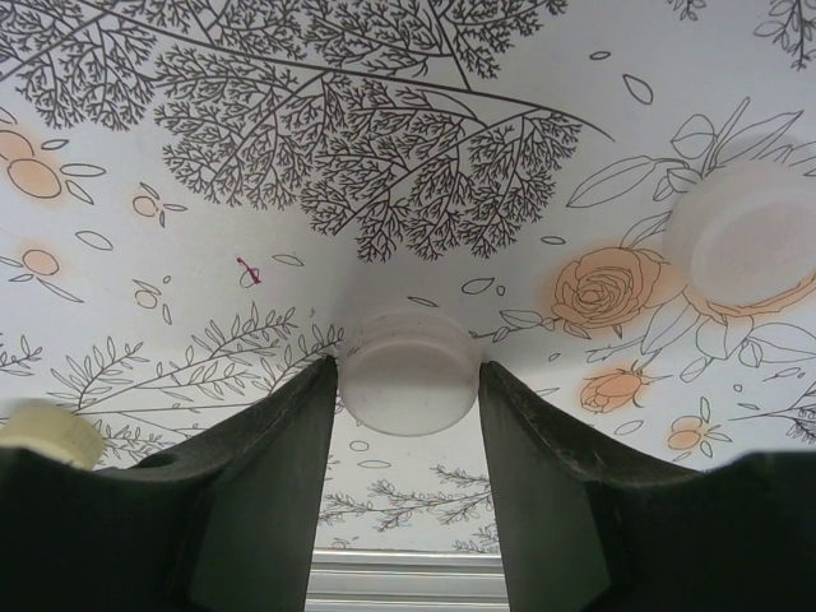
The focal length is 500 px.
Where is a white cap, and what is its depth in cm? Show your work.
Location: (408, 375)
Endpoints: (339, 373), (477, 373)
Size in pixels = 477 − 339 = 138 px
Real size ≈ 3.8 cm
Depth = focal length × real size ÷ size in pixels = 500 × 3.8 ÷ 138 = 13.8 cm
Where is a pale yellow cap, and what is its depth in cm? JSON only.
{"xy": [43, 434], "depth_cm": 15.7}
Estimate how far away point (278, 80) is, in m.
0.102
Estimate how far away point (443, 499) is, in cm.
19.0
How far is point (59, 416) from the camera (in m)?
0.160
